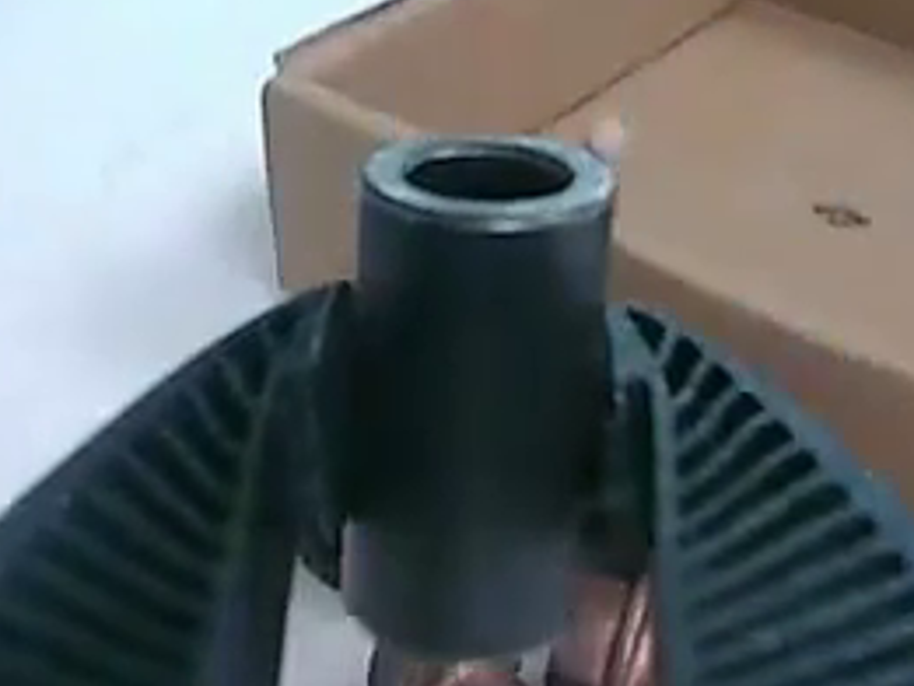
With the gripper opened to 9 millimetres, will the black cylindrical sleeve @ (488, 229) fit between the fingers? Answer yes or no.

no

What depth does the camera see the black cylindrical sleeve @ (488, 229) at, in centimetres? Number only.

11

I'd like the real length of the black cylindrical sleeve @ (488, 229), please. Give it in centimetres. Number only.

4

